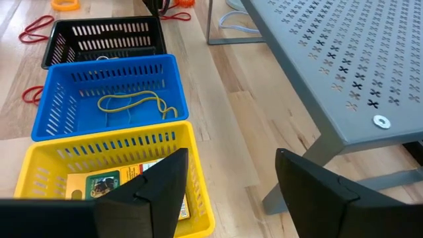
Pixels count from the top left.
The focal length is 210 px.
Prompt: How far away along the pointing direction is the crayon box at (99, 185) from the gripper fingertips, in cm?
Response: approx. 9 cm

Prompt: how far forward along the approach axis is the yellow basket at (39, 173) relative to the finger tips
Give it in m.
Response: approx. 0.07 m

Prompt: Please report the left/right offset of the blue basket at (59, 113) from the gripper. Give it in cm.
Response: left 19 cm

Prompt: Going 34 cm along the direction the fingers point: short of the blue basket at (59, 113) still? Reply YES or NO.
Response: NO

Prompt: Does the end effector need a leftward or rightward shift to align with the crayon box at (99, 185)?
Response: left

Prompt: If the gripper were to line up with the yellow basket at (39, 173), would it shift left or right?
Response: left

